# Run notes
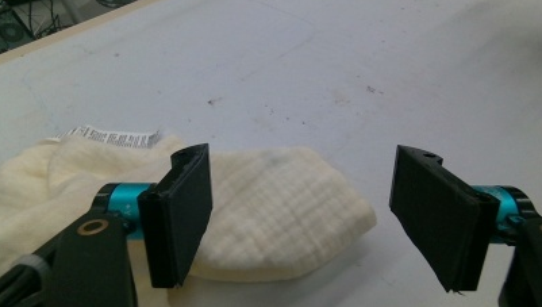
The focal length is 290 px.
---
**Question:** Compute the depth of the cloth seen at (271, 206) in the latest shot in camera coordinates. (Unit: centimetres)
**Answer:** 15.2 cm.

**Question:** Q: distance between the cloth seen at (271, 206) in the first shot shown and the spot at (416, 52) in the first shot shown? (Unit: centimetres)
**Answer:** 24.8 cm.

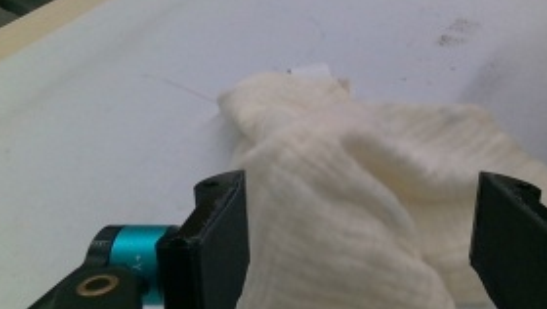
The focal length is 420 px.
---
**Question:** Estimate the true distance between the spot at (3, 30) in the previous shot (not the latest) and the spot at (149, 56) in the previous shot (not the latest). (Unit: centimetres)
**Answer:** 152.2 cm.

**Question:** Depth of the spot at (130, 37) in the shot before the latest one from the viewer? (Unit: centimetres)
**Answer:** 36.1 cm.

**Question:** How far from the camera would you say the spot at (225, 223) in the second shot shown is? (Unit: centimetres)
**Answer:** 8.4 cm.

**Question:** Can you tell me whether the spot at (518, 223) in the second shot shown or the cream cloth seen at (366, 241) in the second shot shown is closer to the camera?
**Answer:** The spot at (518, 223) in the second shot shown.

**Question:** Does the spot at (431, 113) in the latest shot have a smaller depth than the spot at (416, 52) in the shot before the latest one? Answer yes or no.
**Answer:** Yes.

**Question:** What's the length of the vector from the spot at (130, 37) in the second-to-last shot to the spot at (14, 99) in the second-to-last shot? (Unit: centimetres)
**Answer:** 14.1 cm.

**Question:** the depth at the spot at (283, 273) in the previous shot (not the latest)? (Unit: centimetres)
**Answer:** 14.8 cm.

